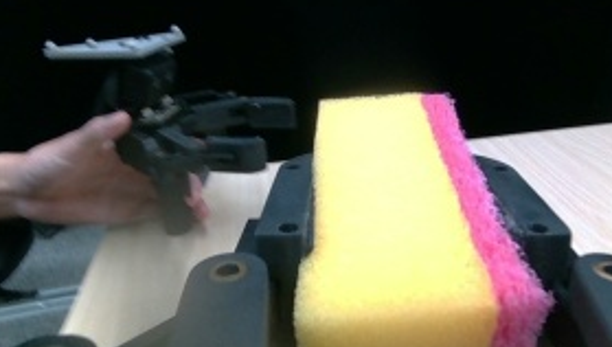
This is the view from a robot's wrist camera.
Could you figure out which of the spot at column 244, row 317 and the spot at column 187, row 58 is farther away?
spot at column 187, row 58
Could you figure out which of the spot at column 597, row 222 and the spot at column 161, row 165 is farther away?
spot at column 597, row 222
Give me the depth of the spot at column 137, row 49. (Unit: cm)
34.8
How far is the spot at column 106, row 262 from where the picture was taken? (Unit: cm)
39.2
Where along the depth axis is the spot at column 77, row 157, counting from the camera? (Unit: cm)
36.6
